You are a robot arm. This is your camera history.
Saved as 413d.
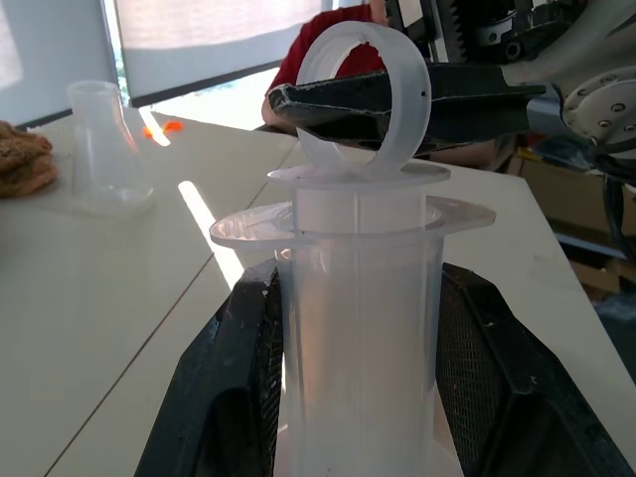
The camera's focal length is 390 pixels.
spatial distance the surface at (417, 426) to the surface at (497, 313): 4.2 cm.
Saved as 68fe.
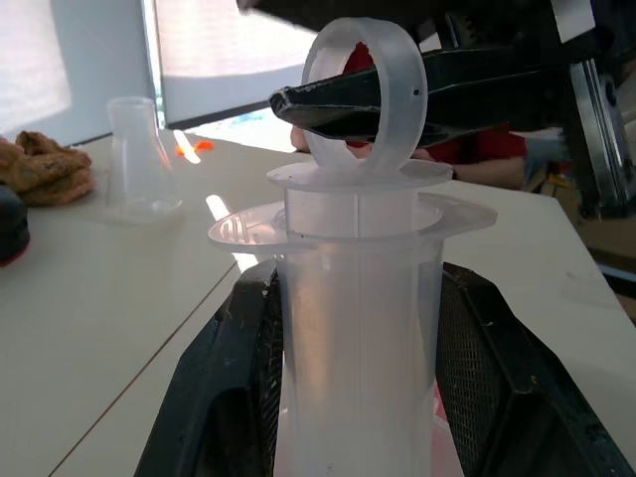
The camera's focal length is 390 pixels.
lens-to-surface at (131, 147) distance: 43.9 cm.
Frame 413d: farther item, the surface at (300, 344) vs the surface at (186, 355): The surface at (300, 344).
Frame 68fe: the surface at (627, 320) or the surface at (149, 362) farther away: The surface at (627, 320).
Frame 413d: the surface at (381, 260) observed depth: 8.1 cm.
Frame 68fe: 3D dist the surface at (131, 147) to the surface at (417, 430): 44.3 cm.
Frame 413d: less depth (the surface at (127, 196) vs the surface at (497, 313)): The surface at (497, 313).
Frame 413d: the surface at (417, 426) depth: 9.6 cm.
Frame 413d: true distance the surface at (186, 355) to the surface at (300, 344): 3.3 cm.
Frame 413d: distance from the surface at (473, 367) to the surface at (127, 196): 47.0 cm.
